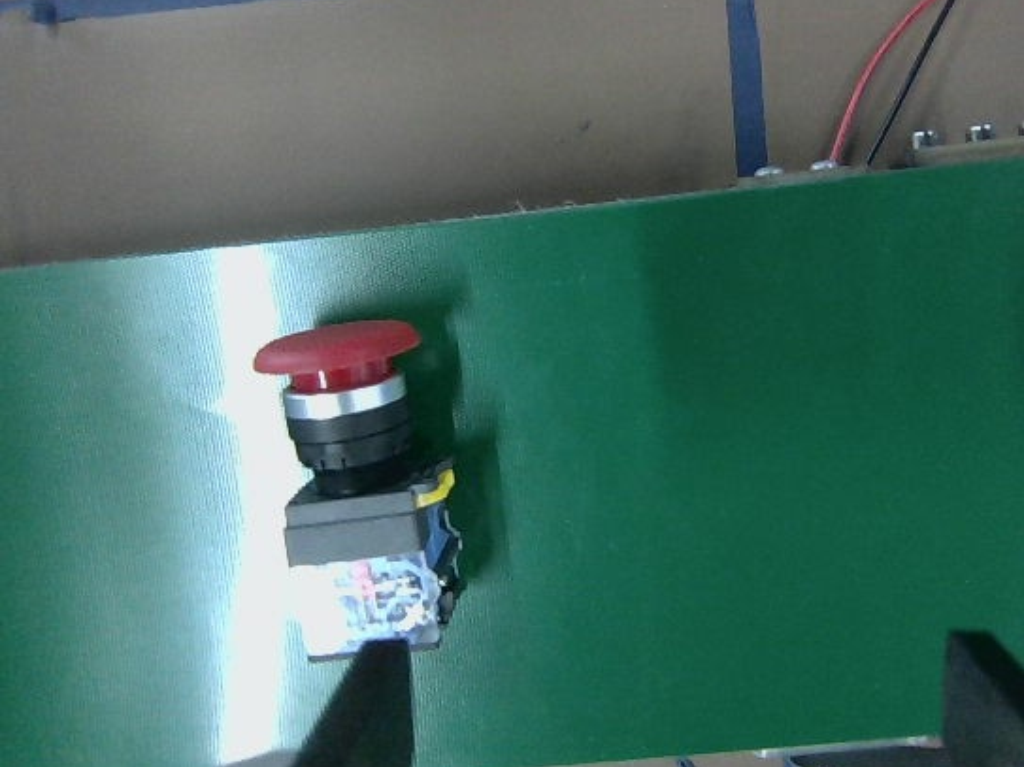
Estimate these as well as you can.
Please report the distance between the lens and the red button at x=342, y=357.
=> 8.3 inches.
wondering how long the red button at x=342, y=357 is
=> 1.5 inches.
